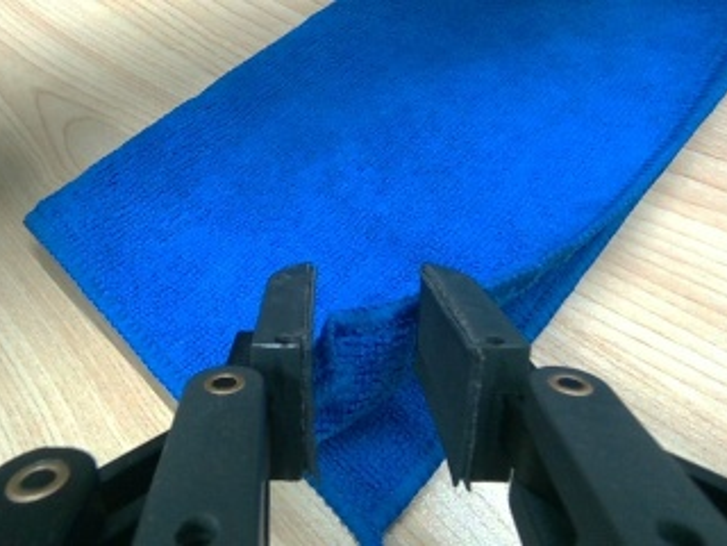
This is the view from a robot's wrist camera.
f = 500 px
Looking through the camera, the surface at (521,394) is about 7.3 cm away.
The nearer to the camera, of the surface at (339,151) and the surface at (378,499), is the surface at (378,499).
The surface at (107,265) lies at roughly 15.3 cm from the camera.
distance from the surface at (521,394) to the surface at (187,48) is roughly 21.3 cm
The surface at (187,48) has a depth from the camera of 21.7 cm.
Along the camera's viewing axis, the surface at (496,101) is 18.8 cm out.
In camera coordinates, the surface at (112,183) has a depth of 16.8 cm.
